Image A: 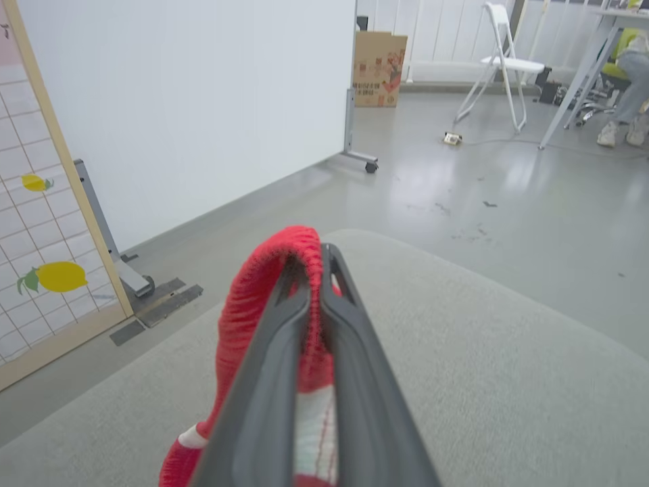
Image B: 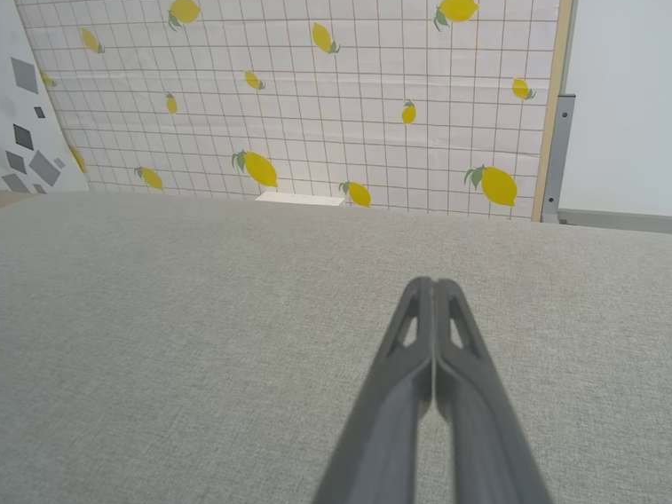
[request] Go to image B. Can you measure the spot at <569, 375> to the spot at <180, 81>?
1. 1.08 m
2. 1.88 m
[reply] 1
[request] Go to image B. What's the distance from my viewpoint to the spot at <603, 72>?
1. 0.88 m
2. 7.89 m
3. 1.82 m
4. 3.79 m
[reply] 1
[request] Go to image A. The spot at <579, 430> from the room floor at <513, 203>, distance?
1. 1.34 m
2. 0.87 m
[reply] 1
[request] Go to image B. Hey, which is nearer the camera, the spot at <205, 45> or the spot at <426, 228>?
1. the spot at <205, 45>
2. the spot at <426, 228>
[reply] 2
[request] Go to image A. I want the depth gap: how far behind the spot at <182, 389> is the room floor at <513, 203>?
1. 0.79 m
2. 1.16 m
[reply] 2
